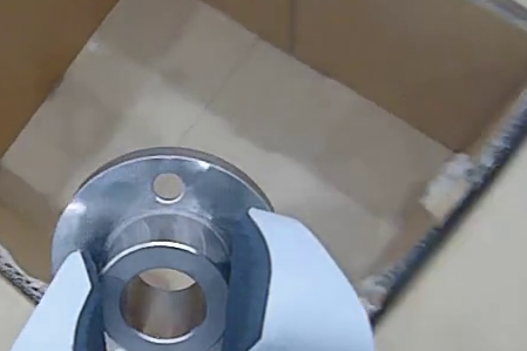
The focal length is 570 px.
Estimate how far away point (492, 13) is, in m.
0.251
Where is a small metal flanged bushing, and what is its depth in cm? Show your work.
Position in the image: (149, 215)
Edges: (116, 344), (188, 150)
Size in the image = √((188 - 116)² + (344 - 150)²) = 207 px
True size ≈ 4.7 cm
Distance from the camera = focal length · true size / size in the image = 570 · 4.7 / 207 = 12.9 cm
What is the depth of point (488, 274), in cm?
23.4
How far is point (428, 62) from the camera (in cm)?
31.9
